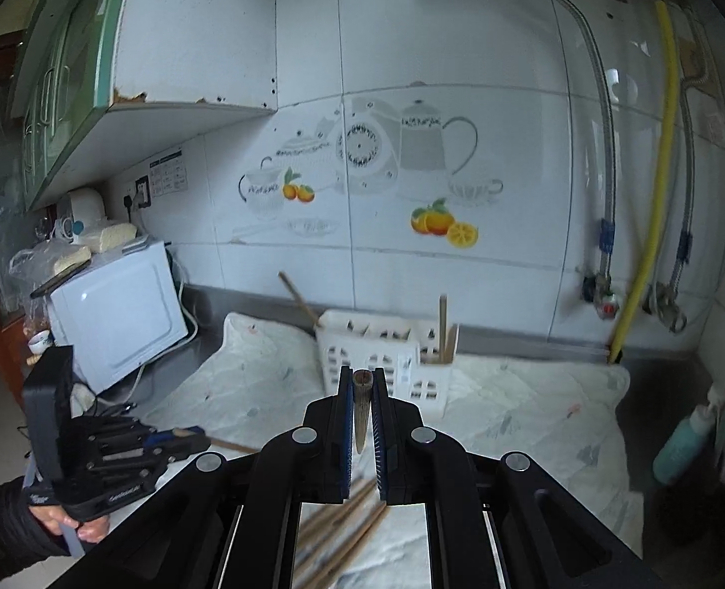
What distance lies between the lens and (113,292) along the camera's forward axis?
475mm

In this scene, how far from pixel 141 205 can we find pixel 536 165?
37.19 inches

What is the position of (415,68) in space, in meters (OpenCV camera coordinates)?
(0.076, -0.318, 0.343)

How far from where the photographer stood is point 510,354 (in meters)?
0.428

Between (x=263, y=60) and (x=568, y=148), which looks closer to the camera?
(x=568, y=148)

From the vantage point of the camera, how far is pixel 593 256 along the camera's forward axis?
34.5cm

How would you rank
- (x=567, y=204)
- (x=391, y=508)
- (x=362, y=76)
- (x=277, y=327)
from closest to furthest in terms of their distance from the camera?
(x=391, y=508) < (x=567, y=204) < (x=362, y=76) < (x=277, y=327)

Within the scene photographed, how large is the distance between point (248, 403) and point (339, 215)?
13.67 inches

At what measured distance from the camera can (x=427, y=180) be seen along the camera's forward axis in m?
0.407

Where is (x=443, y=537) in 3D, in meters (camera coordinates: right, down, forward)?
(0.015, 0.045, 0.042)

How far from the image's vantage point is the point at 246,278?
2.044ft

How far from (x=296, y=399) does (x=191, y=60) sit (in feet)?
1.768

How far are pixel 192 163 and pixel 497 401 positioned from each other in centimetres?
76.1

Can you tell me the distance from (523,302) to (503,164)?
0.203m

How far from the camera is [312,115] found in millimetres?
429

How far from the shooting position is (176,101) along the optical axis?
0.270m

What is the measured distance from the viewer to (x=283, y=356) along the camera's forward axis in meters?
0.585

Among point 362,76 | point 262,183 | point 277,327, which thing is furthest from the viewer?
point 277,327

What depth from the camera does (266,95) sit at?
0.411 m

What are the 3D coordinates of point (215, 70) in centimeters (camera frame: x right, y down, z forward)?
(-20.1, -31.2, 30.6)

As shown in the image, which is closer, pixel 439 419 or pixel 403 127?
pixel 403 127

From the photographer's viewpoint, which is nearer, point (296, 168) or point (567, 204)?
point (567, 204)

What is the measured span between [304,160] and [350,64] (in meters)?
0.177
